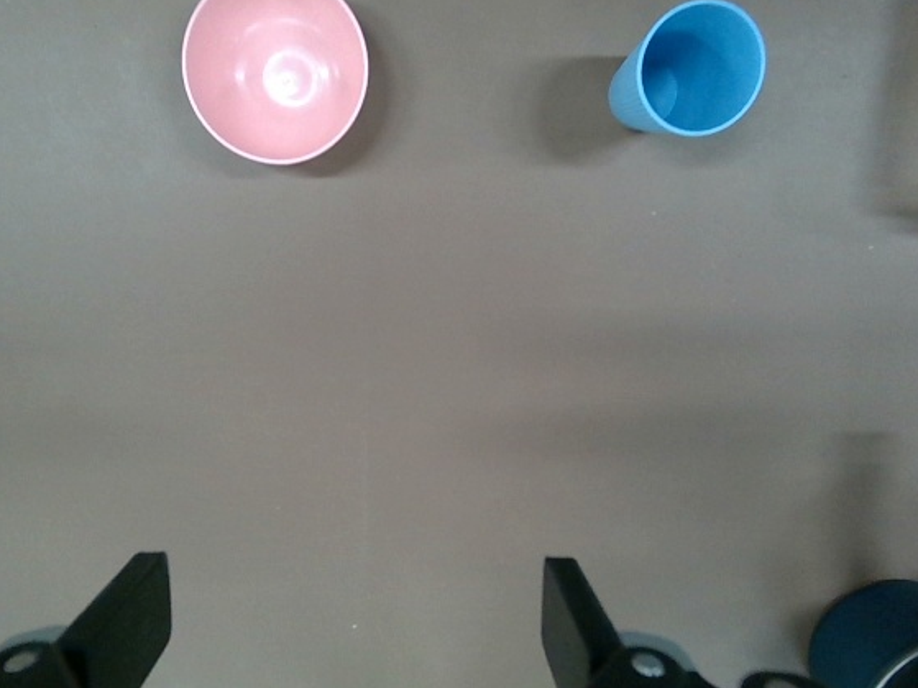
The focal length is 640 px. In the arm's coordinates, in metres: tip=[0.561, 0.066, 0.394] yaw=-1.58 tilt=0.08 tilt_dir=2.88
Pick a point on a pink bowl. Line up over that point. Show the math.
Pink bowl: pixel (275, 53)
Where the gripper would land: (397, 317)
Gap right in the image ≈ -0.092 m
Gap up in the image ≈ 0.213 m
Image right, in the arm's axes = (cos(yaw), sin(yaw)) = (cos(-1.58), sin(-1.58)) = (-0.009, -1.000)
Image up, in the arm's axes = (-sin(yaw), cos(yaw)) = (1.000, -0.009)
Move = gap right · image right + gap up · image up = -0.092 · (-0.009, -1.000) + 0.213 · (1.000, -0.009) = (0.214, 0.090) m
Goal = tip + move = (0.561, 0.066) + (0.214, 0.090) = (0.775, 0.156) m
Distance to move = √(0.214² + 0.090²) = 0.232 m
Lined up before moving (within 0.02 m)? 0.232 ≥ 0.02, so no
